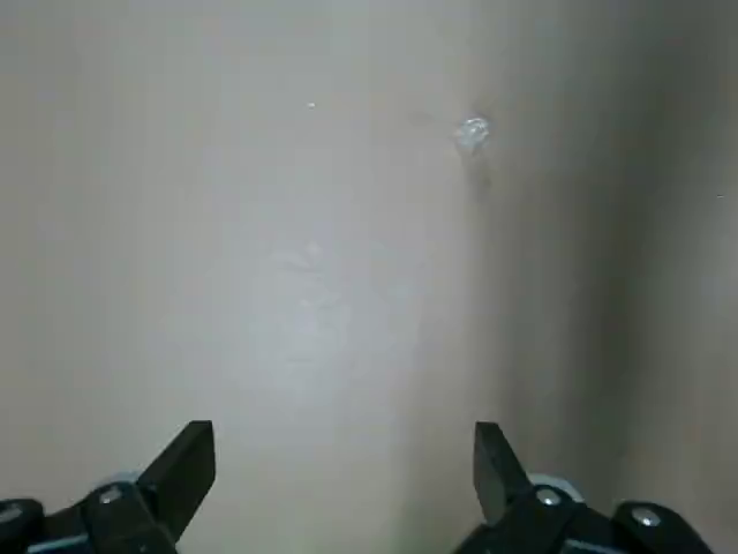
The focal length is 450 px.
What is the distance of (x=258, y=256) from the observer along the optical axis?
581 millimetres

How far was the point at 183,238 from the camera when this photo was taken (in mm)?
577

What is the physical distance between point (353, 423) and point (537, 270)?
12.72 inches

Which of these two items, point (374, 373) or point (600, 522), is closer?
point (600, 522)

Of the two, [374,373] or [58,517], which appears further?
[374,373]

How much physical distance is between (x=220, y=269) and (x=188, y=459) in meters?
0.49

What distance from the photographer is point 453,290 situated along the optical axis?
587mm

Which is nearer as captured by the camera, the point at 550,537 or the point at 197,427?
the point at 550,537

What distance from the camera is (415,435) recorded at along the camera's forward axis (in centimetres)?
62.3

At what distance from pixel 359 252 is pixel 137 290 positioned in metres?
0.30

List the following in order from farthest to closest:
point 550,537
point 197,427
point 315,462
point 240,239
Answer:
point 315,462 → point 240,239 → point 197,427 → point 550,537

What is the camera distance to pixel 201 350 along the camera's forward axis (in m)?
0.60

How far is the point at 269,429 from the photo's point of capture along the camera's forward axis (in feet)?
2.05

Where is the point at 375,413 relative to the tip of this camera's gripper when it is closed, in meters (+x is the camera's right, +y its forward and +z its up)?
(0.014, 0.462, -0.129)

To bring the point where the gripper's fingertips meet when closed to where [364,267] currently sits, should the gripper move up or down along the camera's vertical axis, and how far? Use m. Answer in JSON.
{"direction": "up", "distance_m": 0.072}

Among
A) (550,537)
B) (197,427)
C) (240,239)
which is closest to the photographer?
(550,537)

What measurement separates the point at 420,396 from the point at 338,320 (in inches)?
6.05

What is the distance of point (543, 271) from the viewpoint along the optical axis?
1.908 feet

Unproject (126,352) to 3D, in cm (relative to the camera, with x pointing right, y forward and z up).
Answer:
(-33.3, 60.5, -9.4)

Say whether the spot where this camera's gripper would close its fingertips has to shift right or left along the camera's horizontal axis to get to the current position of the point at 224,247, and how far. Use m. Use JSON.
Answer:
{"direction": "left", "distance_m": 0.182}

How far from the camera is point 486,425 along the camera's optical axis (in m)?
0.13

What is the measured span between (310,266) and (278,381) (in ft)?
0.55

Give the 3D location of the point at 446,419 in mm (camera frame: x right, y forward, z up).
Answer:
(105, 616, -188)

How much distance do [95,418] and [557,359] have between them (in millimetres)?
643

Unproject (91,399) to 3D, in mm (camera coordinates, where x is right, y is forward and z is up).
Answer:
(-388, 616, -162)

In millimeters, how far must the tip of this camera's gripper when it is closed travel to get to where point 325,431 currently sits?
498

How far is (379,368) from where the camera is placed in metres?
0.61
